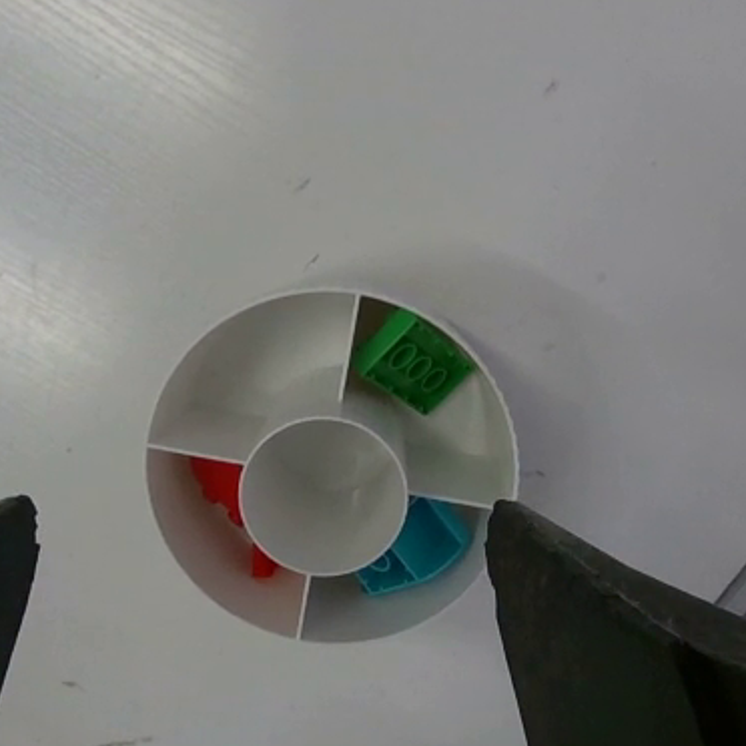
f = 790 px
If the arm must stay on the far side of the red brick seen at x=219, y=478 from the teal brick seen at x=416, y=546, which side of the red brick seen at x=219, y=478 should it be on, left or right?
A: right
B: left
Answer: B: left
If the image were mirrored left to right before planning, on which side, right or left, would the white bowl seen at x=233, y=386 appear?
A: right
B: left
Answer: A: right
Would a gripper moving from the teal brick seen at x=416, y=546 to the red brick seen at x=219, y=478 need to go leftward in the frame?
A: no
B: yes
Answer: B: yes
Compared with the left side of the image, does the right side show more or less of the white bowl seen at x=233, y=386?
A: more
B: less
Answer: B: less
